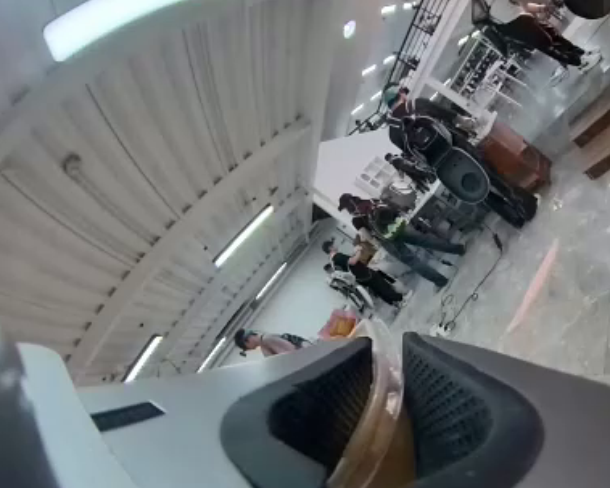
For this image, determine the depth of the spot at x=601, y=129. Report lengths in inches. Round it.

35 inches

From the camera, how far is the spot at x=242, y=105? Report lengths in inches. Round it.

112 inches

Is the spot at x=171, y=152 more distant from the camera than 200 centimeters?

yes

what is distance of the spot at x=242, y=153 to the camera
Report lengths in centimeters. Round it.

355 centimeters

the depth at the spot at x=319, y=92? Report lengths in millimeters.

3394 millimeters

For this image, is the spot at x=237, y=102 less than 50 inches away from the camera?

no

